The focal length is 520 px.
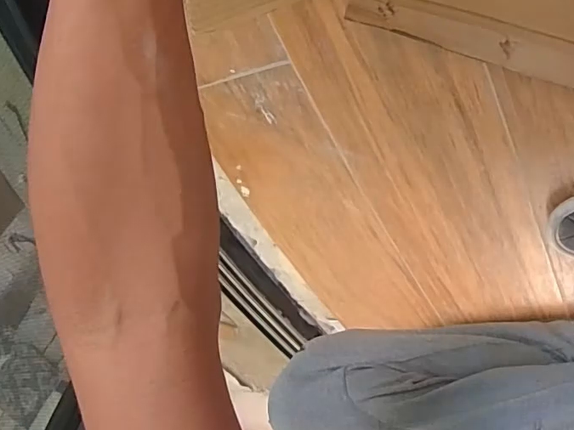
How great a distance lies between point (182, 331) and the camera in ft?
0.67

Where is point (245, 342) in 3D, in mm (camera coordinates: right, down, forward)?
(-140, 378, 1537)

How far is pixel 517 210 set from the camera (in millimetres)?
578

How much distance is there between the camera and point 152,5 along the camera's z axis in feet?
0.68

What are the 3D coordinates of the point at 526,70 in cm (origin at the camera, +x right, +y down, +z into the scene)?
(21.3, -12.9, 42.2)

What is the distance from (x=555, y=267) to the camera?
627 mm

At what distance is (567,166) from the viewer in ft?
1.64

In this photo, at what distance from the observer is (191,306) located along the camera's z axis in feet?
0.69

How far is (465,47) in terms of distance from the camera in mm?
433

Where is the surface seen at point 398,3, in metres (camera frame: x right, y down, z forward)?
(0.096, -0.191, 0.439)

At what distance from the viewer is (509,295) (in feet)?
2.31

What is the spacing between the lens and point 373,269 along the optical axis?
78.0 cm
